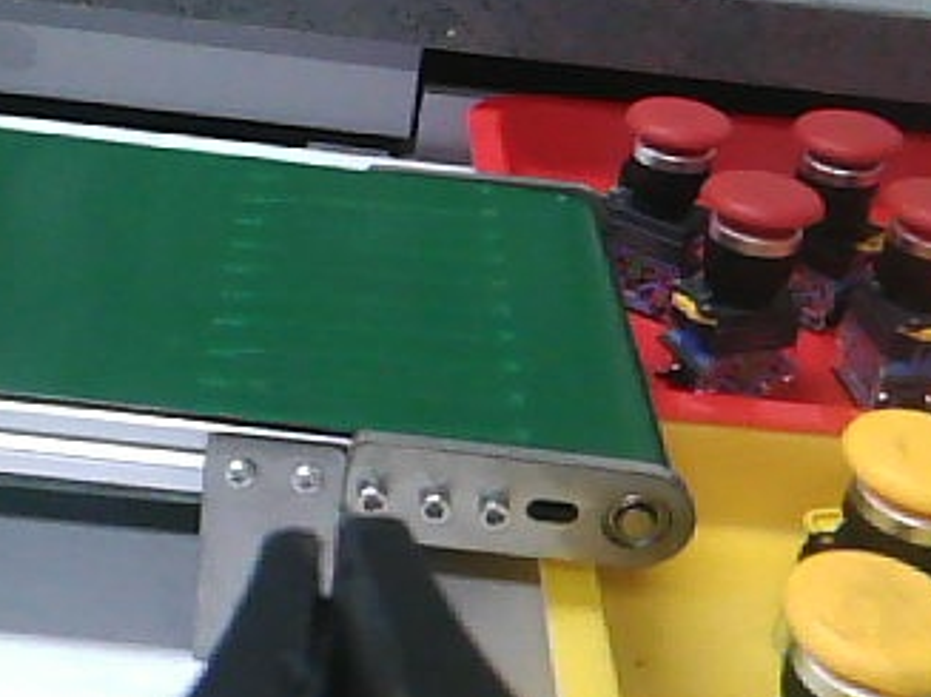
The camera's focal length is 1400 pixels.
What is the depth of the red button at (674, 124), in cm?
48.1
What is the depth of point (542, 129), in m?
0.627
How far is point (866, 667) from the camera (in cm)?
27.6
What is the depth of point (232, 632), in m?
0.093
